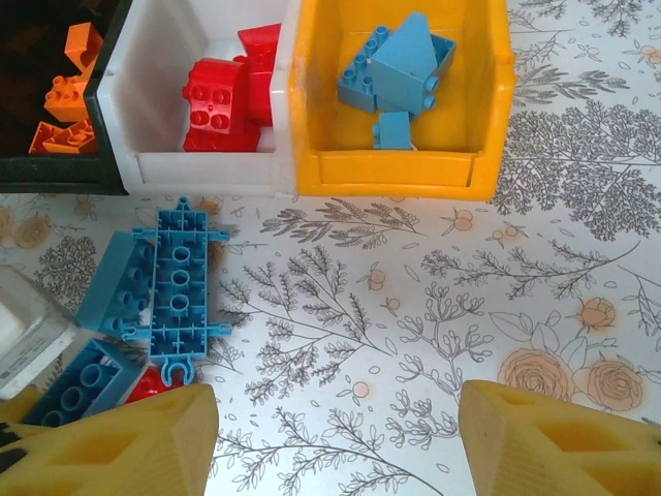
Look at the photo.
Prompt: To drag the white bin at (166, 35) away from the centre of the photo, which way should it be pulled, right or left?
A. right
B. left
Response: B.

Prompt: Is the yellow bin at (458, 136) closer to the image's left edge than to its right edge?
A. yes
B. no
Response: B.

